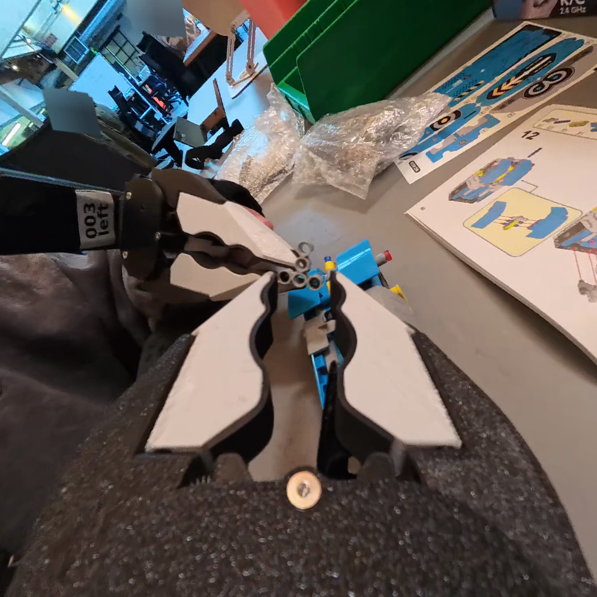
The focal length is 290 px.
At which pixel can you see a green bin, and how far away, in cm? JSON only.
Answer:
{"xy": [374, 33], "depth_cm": 32.3}

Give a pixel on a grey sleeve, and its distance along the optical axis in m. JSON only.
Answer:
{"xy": [36, 332], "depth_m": 0.327}

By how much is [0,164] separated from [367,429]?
1328mm

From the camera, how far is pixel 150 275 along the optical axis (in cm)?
21.6

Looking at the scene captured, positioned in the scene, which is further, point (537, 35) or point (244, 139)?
point (244, 139)

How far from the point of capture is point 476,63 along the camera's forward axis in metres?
0.30

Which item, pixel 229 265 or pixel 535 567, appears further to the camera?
pixel 229 265

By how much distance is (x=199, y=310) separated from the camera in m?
0.35

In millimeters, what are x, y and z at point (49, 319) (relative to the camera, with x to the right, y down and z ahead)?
(-282, 25, 338)

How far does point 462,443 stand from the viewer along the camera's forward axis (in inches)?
2.41

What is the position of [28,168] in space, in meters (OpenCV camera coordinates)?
(-0.858, -0.412, 0.962)

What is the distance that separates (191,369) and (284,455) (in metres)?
0.15

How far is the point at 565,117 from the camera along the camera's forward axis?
0.20 metres

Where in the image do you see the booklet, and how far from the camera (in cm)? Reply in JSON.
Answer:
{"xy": [523, 228], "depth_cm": 17.6}

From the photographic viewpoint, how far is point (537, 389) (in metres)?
0.14

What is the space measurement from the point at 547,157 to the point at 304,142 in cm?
22.5

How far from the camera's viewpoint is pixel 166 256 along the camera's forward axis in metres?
0.21

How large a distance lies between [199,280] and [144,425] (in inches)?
5.33

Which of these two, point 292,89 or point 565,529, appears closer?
point 565,529

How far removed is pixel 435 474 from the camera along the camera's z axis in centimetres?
5.6

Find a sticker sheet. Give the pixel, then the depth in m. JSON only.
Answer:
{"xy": [505, 89], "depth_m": 0.259}
